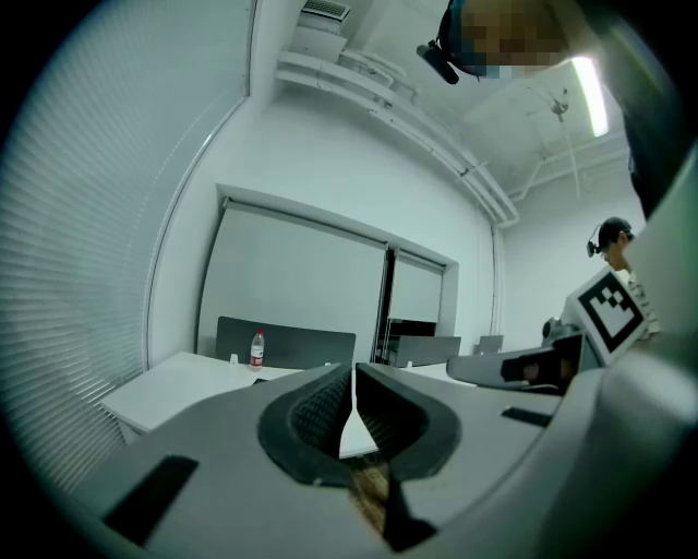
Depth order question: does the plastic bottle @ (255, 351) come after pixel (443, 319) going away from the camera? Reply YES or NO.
NO.
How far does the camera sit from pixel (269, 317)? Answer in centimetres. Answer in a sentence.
In camera coordinates, pixel (269, 317) has a depth of 100.1 centimetres.
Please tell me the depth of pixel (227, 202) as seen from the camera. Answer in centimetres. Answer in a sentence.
Pixel (227, 202) sits 94.5 centimetres from the camera.
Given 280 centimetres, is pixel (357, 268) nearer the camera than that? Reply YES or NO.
YES.
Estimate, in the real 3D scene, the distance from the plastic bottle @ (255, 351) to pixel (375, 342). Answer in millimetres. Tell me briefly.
Straight-line distance, the plastic bottle @ (255, 351) to pixel (375, 342): 901 millimetres.
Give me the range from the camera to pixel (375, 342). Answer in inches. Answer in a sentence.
In camera coordinates, pixel (375, 342) has a depth of 50.8 inches.
